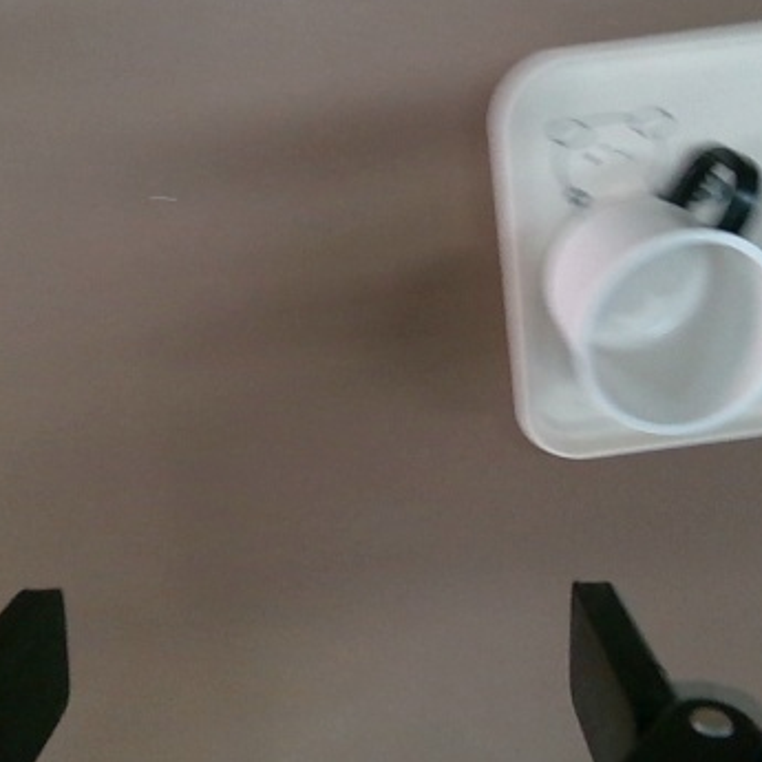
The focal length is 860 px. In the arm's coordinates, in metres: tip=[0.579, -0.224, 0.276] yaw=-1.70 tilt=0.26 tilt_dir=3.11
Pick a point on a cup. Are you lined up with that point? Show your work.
Cup: pixel (672, 310)
Going straight down, the gripper lands at: (340, 212)
Error right in the image ≈ 0.175 m
Error up in the image ≈ -0.059 m
Image right, in the arm's axes = (cos(yaw), sin(yaw)) = (cos(-1.70), sin(-1.70)) = (-0.129, -0.992)
Image up, in the arm's axes = (-sin(yaw), cos(yaw)) = (0.992, -0.129)
Move = error right · image right + error up · image up = 0.175 · (-0.129, -0.992) + (-0.059) · (0.992, -0.129) = (-0.081, -0.166) m
Goal = tip + move = (0.579, -0.224) + (-0.081, -0.166) = (0.498, -0.390) m
Length of the move = √((-0.081)² + (-0.166)²) = 0.185 m
Lined up (within 0.02 m)? 0.185 ≥ 0.02, so no
